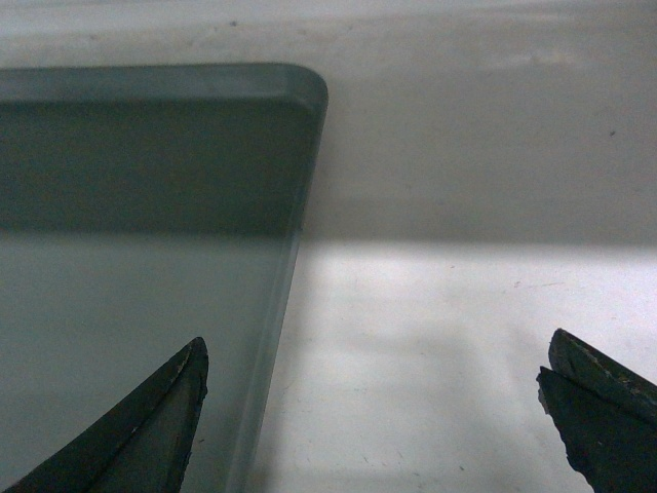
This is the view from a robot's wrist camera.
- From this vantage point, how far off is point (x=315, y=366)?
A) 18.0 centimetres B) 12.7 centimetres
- B
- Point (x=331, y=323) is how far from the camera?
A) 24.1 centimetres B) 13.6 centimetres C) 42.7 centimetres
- B
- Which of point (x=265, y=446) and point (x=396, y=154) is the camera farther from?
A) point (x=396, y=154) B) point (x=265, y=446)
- A
